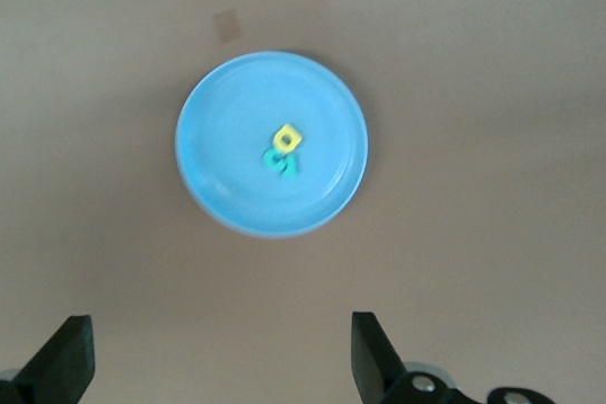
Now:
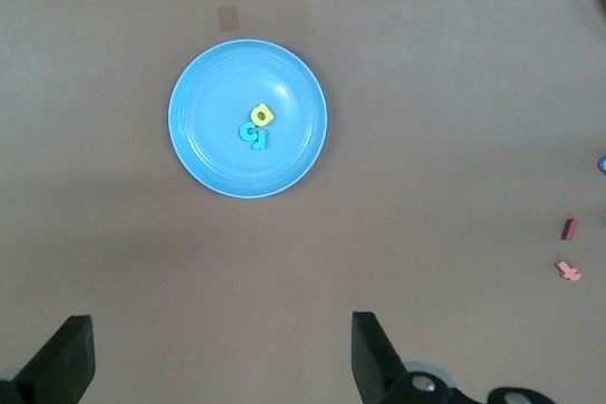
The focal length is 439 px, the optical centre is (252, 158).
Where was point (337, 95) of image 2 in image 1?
[377, 100]
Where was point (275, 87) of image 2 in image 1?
[300, 103]
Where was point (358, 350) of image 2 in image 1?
on the gripper
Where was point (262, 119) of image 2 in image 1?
[288, 142]
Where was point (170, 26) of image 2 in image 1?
[162, 47]
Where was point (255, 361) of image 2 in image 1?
[316, 390]
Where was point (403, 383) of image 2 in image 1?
on the gripper
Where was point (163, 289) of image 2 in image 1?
[207, 329]
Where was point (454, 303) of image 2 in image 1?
[542, 319]
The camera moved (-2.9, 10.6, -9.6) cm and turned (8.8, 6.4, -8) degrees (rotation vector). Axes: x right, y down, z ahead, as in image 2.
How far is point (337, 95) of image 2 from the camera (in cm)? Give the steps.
Match in image 1: (377, 100)
Lens distortion: small
With the camera's turn undone = (377, 100) rotated by (-8.8, -6.4, 8) degrees = (327, 182)
Disparity in y = 182 − 95 = 87 px
Pixels from centre = 182 − 158 = 24 px
Depth = (focal length × move down − pixels from centre × move ahead) / disparity = (439 × 10.6 − 24 × (-9.6)) / 87 = (4653.4 − (-230.4)) / 87 = 4883.8 / 87 = 56.1 cm
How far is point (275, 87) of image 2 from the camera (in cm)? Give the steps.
Match in image 1: (300, 103)
Lens distortion: small
With the camera's turn undone = (300, 103) rotated by (-8.8, -6.4, 8) degrees = (253, 174)
Disparity in y = 174 − 87 = 87 px
Pixels from centre = 174 − 158 = 16 px
Depth = (focal length × move down − pixels from centre × move ahead) / disparity = (439 × 10.6 − 16 × (-9.6)) / 87 = (4653.4 − (-153.6)) / 87 = 4807 / 87 = 55.3 cm
